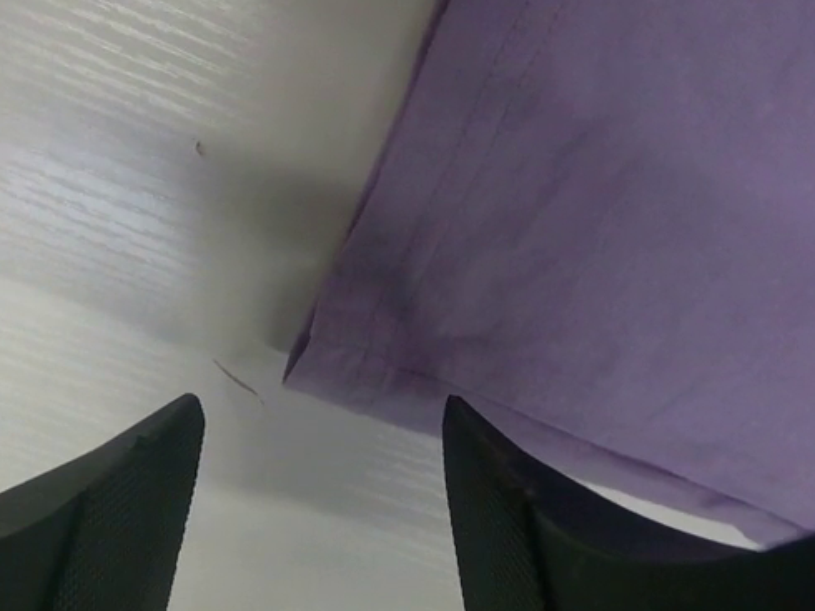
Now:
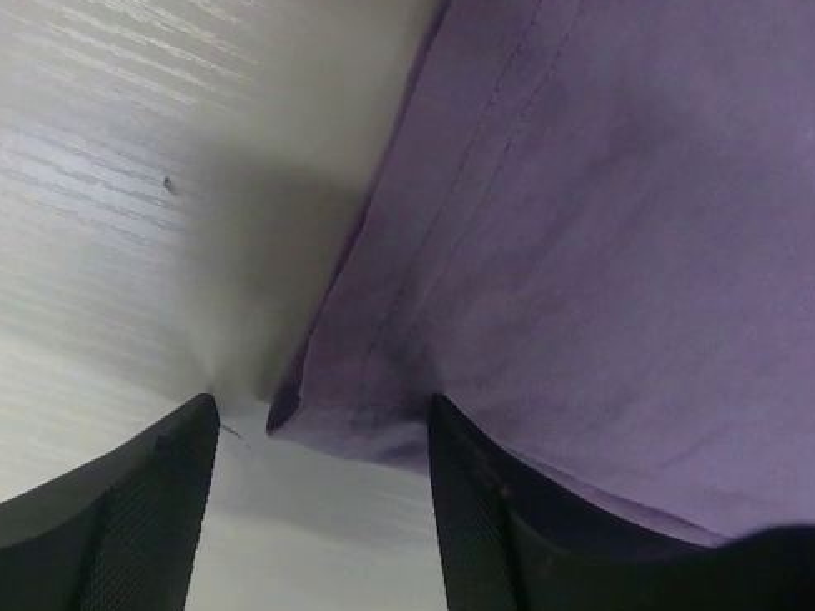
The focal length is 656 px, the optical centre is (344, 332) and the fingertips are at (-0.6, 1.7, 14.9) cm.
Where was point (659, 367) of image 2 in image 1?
[642, 324]
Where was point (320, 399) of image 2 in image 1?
[334, 351]
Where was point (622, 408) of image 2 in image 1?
[611, 365]
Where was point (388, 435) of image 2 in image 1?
[399, 390]
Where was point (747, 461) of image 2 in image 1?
[722, 414]
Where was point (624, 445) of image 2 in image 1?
[614, 401]
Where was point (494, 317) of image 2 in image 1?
[494, 274]
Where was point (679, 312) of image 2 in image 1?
[657, 271]
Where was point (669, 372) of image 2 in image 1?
[651, 328]
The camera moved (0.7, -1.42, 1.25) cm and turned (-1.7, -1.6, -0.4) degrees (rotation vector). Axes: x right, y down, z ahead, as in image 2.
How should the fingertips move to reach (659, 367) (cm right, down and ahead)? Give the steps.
Same point in image 1: (642, 324)
Lens distortion: small
With the camera's turn undone = (642, 324) rotated by (1.7, 1.6, 0.4) degrees = (665, 306)
Shift in y = 306 − 367 = -61 px
Pixels from centre = 306 − 332 = -26 px
Depth = (focal length × move down − pixels from centre × move ahead) / shift = (656 × (-1.42) − (-26) × 1.25) / (-61) = (-931.52 − (-32.5)) / (-61) = -899.02 / (-61) = 14.7 cm
Right of the camera = (x − centre x) × depth / focal length = (659 − 344) × 14.7 / 656 = 7.1 cm
Down from the camera = (y − centre y) × depth / focal length = (367 − 332) × 14.7 / 656 = 0.8 cm
From the fingertips = (right, down, depth) − fingertips = (7.1, 0.8, 14.7) − (-0.6, 1.7, 14.9) = (7.7, -0.9, -0.2) cm
Would the fingertips close on that exact spot? no
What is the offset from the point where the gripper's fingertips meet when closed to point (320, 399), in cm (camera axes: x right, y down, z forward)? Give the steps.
Same point in image 1: (334, 351)
Lens distortion: small
With the camera's turn undone = (334, 351) rotated by (1.7, 1.6, 0.4) degrees = (352, 332)
Shift in y = 332 − 399 = -67 px
Pixels from centre = 332 − 332 = 0 px
Depth = (focal length × move down − pixels from centre × move ahead) / shift = (656 × (-1.42) − 0 × 1.25) / (-67) = (-931.52 − 0) / (-67) = -931.52 / (-67) = 13.9 cm
Right of the camera = (x − centre x) × depth / focal length = (320 − 344) × 13.9 / 656 = -0.5 cm
Down from the camera = (y − centre y) × depth / focal length = (399 − 332) × 13.9 / 656 = 1.4 cm
From the fingertips = (right, down, depth) − fingertips = (-0.5, 1.4, 13.9) − (-0.6, 1.7, 14.9) = (0.1, -0.3, -1.0) cm
Would the fingertips close on that exact spot? yes
